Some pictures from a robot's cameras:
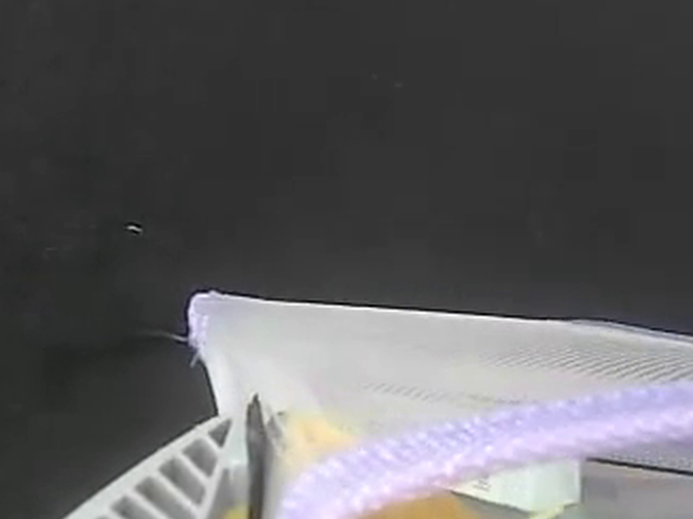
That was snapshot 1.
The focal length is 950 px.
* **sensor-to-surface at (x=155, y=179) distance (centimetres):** 29
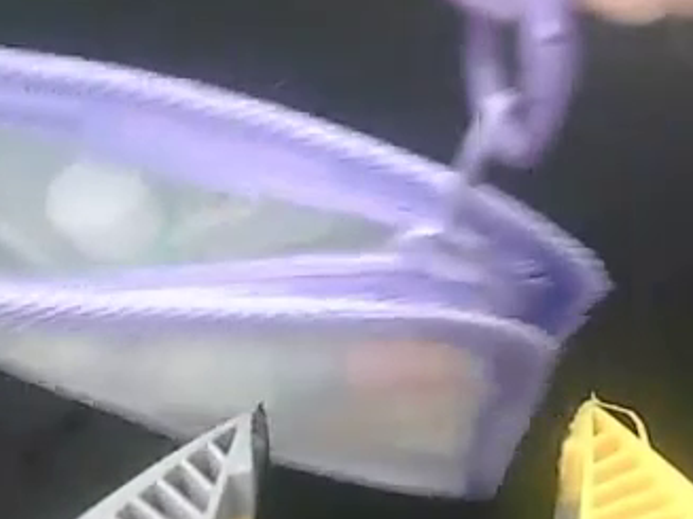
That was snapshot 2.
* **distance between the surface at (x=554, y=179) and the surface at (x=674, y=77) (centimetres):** 12
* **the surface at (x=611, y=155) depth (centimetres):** 49
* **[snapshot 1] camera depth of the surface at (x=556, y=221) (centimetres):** 31
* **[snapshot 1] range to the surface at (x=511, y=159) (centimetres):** 31
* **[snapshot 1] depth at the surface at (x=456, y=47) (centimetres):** 32
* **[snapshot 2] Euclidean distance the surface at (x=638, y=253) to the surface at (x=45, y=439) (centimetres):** 27
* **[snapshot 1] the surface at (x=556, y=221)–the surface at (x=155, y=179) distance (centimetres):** 13
